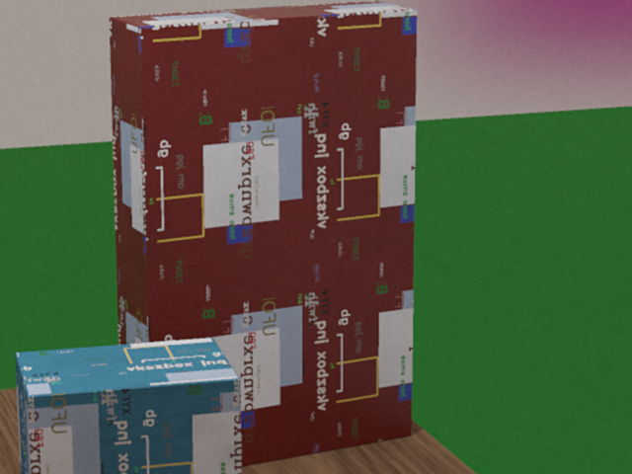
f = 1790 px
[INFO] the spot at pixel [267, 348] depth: 1119mm
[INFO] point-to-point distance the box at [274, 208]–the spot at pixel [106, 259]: 3150mm
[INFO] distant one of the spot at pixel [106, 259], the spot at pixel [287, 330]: the spot at pixel [106, 259]
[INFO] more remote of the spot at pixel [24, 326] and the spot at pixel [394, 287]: the spot at pixel [24, 326]
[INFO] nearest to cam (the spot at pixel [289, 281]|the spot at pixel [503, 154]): the spot at pixel [289, 281]
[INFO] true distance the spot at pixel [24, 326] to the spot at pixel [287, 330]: 2642mm
